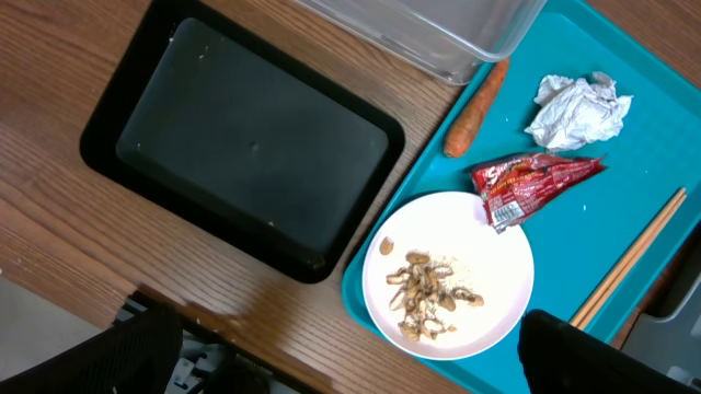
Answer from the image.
Prompt: How far is pixel (618, 163) from me, looking through this camera?
A: 396 mm B: 200 mm
Response: A

Prompt: distance pixel (38, 88) and pixel (62, 371)
A: 656 mm B: 421 mm C: 1594 mm D: 1023 mm
Response: B

Prompt: What distance separates pixel (509, 62) from the camera?
A: 178 mm B: 547 mm C: 376 mm D: 258 mm
Response: C

Prompt: Checking: how far is pixel (38, 88) from my camera right now?
A: 354 mm B: 1432 mm C: 712 mm
Response: A

Prompt: How much is the distance from pixel (393, 39) to pixel (509, 62)?
A: 127 mm B: 324 mm C: 203 mm
Response: A

